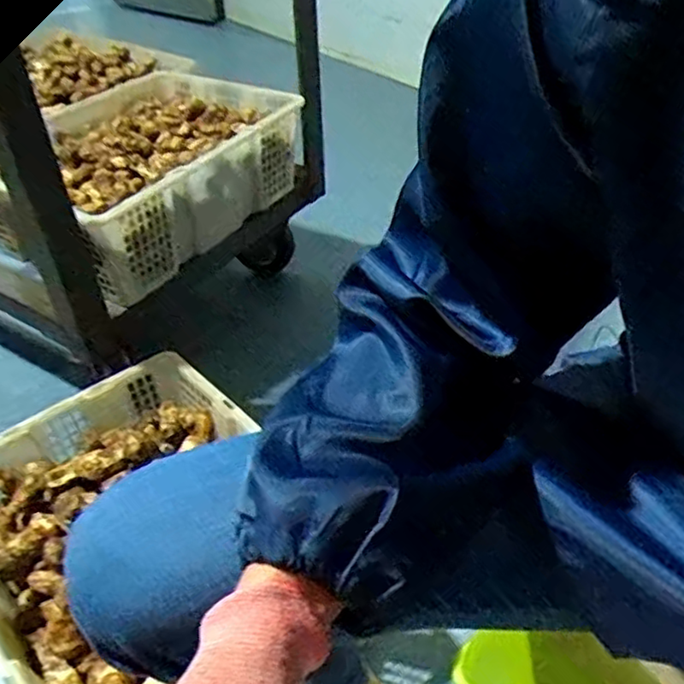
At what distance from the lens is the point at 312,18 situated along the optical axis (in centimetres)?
104.8

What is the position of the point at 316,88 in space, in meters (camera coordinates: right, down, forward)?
(-0.044, -0.440, 1.139)

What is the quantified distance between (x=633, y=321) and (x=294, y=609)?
0.180 metres

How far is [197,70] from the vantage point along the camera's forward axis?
52.74 inches

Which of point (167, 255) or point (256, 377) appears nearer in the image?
point (167, 255)

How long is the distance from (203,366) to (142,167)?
401 millimetres

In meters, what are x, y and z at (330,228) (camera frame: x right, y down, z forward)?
(-0.024, -0.233, 1.348)

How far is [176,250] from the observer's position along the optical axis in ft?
3.162

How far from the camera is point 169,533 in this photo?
333 mm

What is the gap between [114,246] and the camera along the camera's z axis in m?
0.868

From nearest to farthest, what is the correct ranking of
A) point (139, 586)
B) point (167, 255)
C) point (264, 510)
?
point (264, 510) → point (139, 586) → point (167, 255)

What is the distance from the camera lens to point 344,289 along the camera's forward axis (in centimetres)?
37.3

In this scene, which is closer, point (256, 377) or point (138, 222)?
point (138, 222)

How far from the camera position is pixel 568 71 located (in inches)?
8.99

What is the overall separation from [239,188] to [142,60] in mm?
480

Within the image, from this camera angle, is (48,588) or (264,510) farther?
(48,588)

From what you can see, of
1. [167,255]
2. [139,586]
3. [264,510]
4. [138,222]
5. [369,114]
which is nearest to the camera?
[264,510]

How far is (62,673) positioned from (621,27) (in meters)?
0.742

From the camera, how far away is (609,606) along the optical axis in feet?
1.173

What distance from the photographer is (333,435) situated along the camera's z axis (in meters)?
0.313

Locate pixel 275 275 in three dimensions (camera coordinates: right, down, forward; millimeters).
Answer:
(-126, -126, 1251)

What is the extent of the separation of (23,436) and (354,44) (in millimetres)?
910

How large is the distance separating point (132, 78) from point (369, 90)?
0.469 metres
